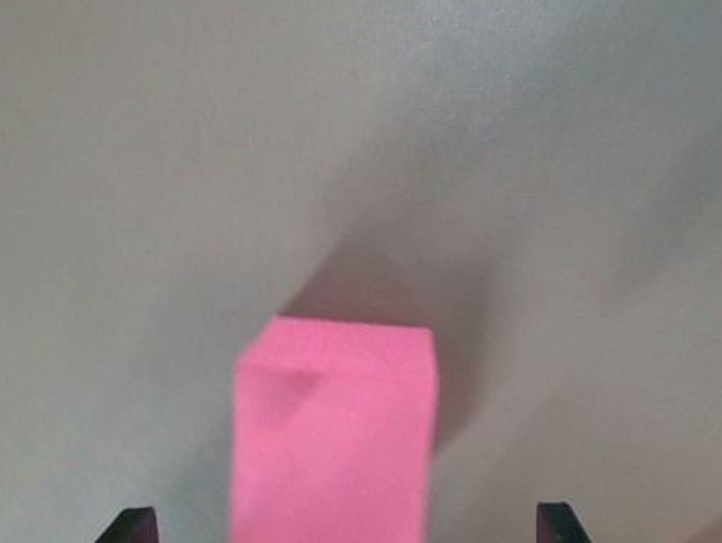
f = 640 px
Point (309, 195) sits 235 mm from the camera.
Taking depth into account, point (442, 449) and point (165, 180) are 145 mm apart.
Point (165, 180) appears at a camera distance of 238 mm.
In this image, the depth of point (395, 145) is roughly 229 mm.
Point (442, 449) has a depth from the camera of 246 mm.
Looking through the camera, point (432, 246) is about 234 mm away.
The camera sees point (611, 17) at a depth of 216 mm.
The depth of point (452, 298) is 236 mm.
